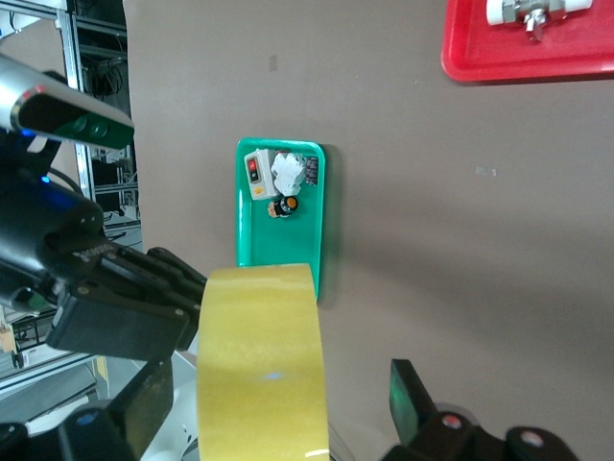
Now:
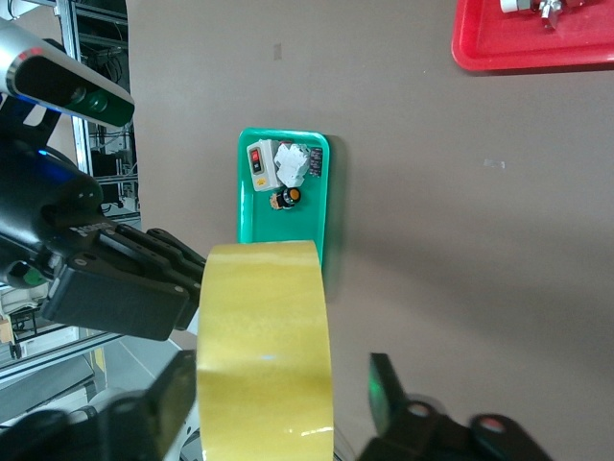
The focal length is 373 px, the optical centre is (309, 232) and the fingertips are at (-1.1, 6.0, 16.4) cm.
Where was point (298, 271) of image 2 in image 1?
[294, 296]
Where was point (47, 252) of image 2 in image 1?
[51, 279]
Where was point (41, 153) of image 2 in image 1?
[44, 180]
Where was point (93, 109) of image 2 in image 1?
[94, 136]
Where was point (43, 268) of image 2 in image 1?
[47, 294]
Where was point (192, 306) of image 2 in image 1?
[192, 328]
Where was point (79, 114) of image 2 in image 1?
[80, 141]
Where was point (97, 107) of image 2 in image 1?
[97, 133]
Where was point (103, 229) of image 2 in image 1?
[104, 252]
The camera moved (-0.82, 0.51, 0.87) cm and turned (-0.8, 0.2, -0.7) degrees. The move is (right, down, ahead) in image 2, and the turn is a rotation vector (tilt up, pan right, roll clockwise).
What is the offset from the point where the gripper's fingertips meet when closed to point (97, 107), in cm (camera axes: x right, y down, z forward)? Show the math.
In image 1: (97, 133)
Lens distortion: small, but there's too little parallax to triangulate reliably
Depth ≈ 18.3 cm
Right of the camera = (x − centre x) × depth ÷ focal length = (97 − 309) × 18.3 ÷ 373 = -10.4 cm
Down from the camera = (y − centre y) × depth ÷ focal length = (107 − 232) × 18.3 ÷ 373 = -6.1 cm
Offset = (right, down, depth) − fingertips = (-10.4, -6.1, 18.3) − (-1.1, 6.0, 16.4) = (-9.3, -12.1, 1.9) cm
Would the fingertips close on that exact spot? no
